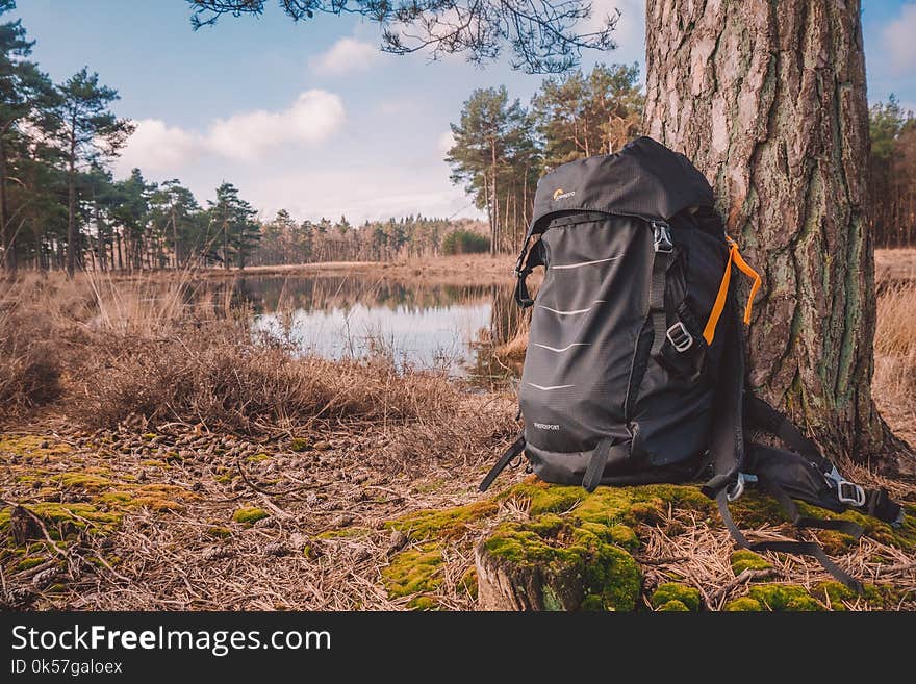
Depth of the spot at column 90, row 557 from the viewer? Use centimetres.
94.6 cm
Depth of the black backpack from the viewer? Use centimetres.
93.2 cm
Depth of the backpack lid from the viewer? Use centimetres.
96.0 cm
